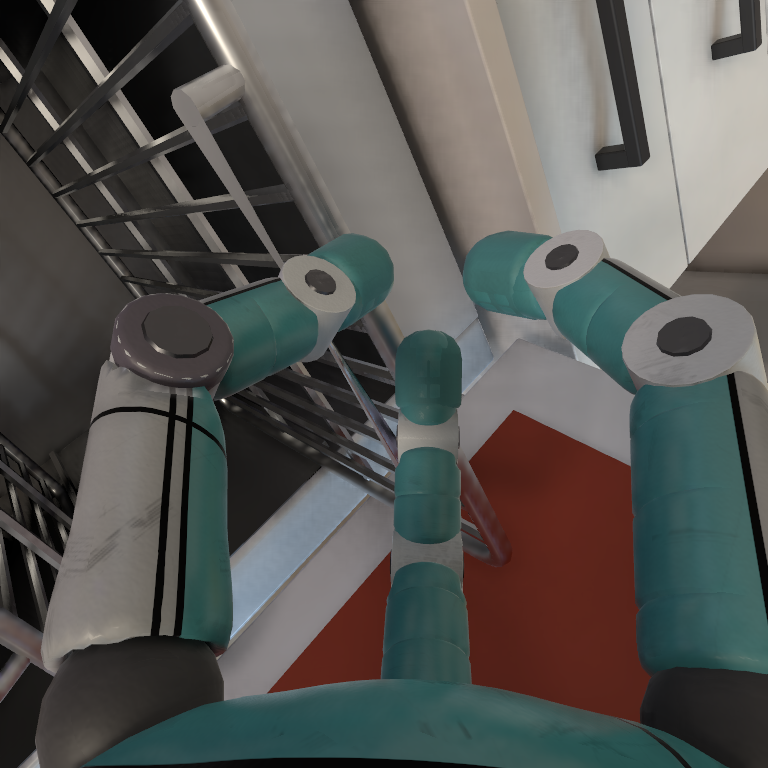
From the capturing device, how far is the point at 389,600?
108mm

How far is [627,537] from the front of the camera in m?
0.224

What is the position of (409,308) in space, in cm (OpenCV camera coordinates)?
(1.4, -4.2, 29.9)

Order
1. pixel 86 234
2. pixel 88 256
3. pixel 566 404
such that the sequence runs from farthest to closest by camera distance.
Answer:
pixel 88 256 > pixel 86 234 > pixel 566 404

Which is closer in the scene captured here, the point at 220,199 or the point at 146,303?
the point at 146,303

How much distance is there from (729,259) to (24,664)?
116.7 centimetres

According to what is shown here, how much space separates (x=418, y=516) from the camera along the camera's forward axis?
0.378ft

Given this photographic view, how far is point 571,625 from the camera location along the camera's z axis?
0.207 meters

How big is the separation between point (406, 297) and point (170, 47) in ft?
0.536

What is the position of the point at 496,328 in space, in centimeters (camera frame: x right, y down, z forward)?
(7.3, -3.6, 35.3)

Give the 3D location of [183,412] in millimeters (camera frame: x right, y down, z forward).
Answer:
(-24, 3, 64)

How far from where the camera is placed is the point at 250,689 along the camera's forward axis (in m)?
0.223

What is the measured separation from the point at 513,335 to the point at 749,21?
0.865 ft

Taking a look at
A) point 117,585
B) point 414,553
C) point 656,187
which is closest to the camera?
point 117,585

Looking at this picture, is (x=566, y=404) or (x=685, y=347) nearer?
(x=685, y=347)

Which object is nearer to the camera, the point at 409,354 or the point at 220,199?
the point at 409,354

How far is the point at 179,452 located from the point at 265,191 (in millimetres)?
81

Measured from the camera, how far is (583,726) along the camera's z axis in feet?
0.123

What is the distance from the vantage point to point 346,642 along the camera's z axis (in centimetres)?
22.4

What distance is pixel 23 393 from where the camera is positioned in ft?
1.430

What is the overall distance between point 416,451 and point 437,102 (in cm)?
20.8

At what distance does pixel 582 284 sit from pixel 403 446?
0.055 metres

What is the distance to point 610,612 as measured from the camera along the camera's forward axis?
207 mm
